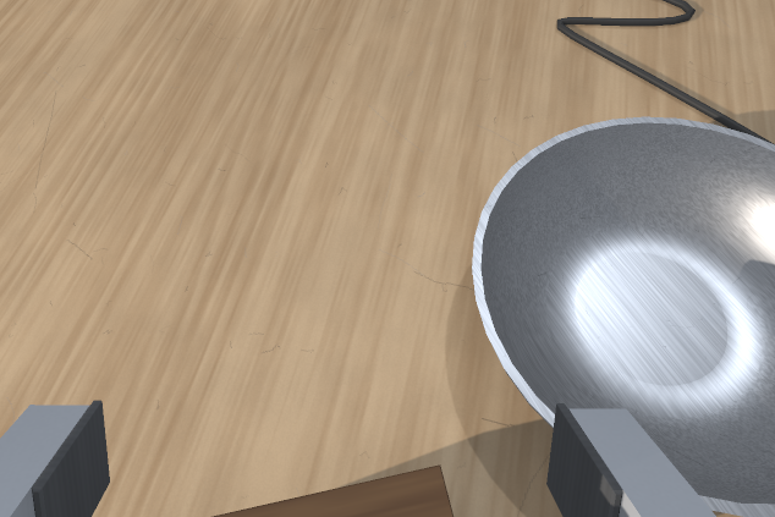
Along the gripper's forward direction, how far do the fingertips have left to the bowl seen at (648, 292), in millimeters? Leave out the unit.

95

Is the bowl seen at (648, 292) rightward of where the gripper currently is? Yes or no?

yes

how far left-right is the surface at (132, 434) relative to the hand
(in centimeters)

left by 7.9

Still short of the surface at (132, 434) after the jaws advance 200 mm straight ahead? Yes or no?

no

